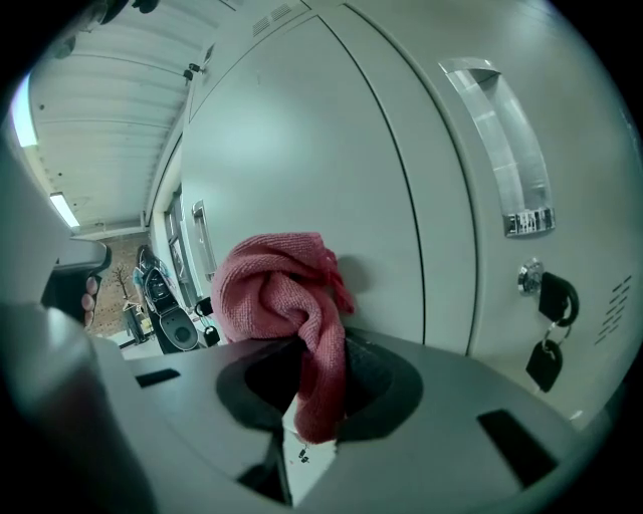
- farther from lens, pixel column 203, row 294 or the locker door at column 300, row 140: pixel column 203, row 294
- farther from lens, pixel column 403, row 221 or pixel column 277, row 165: pixel column 277, row 165
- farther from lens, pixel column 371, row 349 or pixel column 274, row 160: pixel column 274, row 160
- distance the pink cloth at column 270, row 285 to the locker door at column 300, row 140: 95 millimeters
